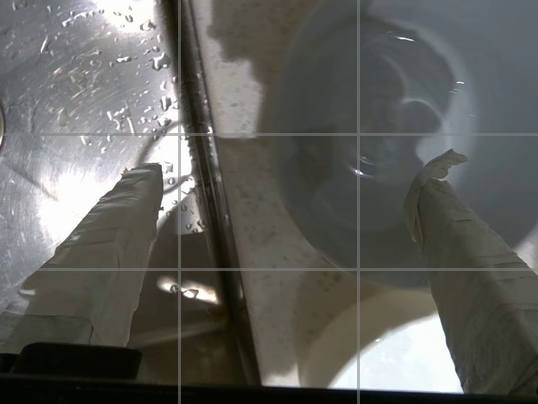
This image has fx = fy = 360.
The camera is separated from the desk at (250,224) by 180 mm.
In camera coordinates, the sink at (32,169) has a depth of 353 mm.
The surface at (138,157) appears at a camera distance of 367 mm.
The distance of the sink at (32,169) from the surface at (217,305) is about 239 mm.
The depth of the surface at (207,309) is 394 mm.
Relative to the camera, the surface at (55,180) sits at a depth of 358 mm.
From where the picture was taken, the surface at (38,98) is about 343 mm away.
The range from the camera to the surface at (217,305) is 395 mm.
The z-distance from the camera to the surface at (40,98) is 343 mm.
